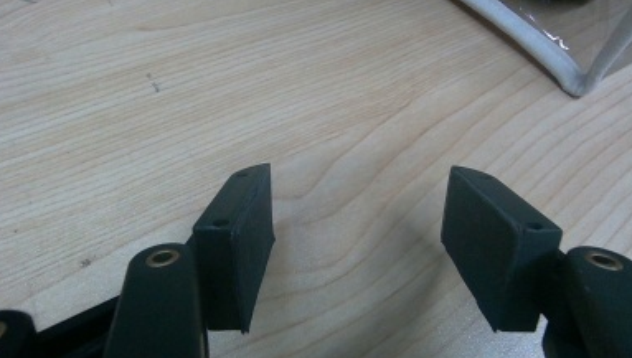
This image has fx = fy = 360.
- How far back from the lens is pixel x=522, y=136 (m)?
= 0.133
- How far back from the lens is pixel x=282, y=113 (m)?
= 0.137
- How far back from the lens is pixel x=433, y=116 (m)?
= 0.137
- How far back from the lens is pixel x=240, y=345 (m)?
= 0.095
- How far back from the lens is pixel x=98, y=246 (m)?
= 0.109
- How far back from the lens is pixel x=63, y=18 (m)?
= 0.164
